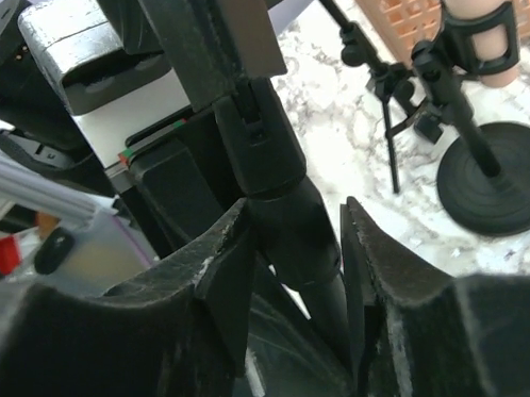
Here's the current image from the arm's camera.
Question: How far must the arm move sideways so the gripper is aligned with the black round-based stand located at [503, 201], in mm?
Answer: right: 167

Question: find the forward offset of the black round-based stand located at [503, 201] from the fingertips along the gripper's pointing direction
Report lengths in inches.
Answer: 4.6

